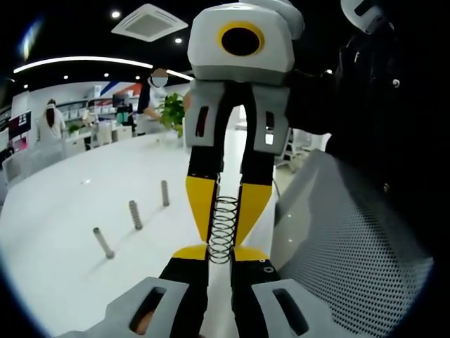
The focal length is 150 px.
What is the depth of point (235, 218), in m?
0.097
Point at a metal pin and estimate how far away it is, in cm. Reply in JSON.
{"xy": [110, 253], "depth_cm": 15.4}
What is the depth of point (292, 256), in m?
0.187
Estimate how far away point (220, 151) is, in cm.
10.6
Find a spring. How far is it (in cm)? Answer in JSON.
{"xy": [219, 239], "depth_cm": 10.1}
